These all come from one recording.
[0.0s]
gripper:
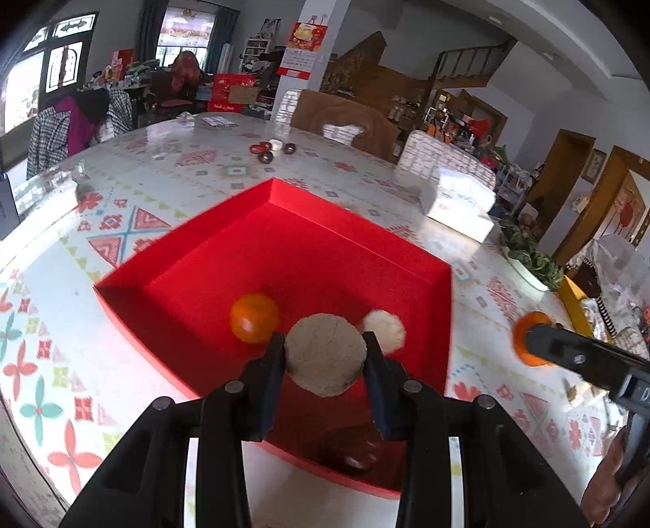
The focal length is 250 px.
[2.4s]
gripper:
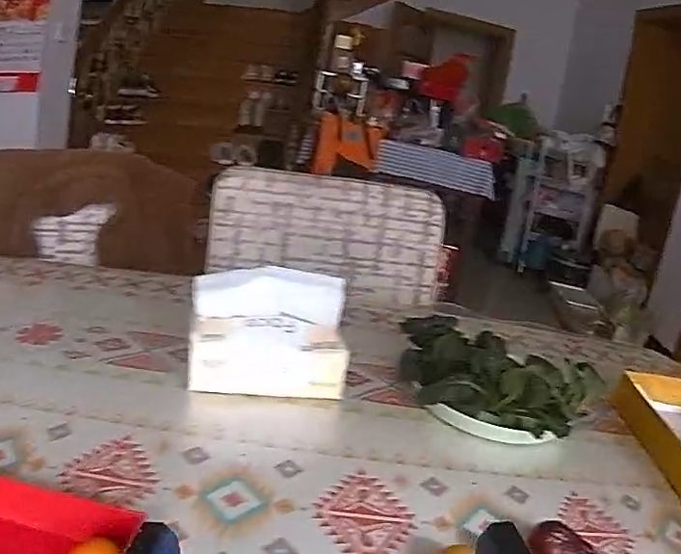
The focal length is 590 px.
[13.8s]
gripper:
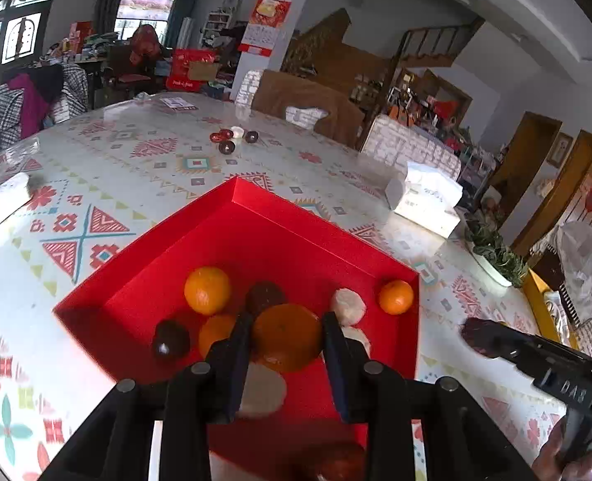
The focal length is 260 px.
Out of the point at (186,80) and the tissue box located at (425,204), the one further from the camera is the point at (186,80).
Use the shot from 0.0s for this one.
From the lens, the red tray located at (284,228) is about 26.6 centimetres away.
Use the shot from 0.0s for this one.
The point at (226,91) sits 194.7 centimetres from the camera.
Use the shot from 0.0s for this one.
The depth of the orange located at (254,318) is 14.7 centimetres.
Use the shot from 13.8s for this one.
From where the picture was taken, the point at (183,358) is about 14.4 centimetres away.
